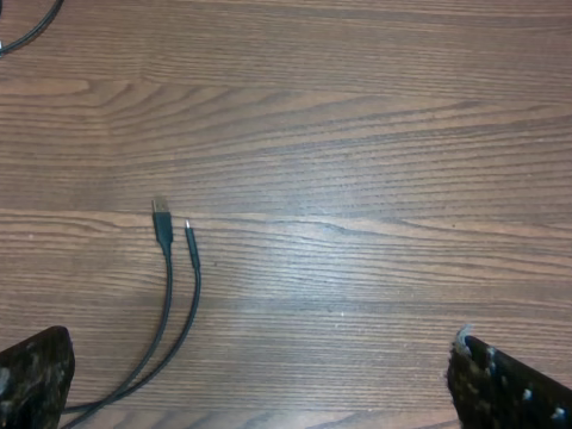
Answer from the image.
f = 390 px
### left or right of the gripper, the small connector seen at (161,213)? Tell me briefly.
From what I can see, left.

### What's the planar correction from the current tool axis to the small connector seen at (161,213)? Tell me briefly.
It's 9.1 cm left and 7.4 cm down.

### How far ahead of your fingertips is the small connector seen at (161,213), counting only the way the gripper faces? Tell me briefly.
23.0 cm from the fingertips.

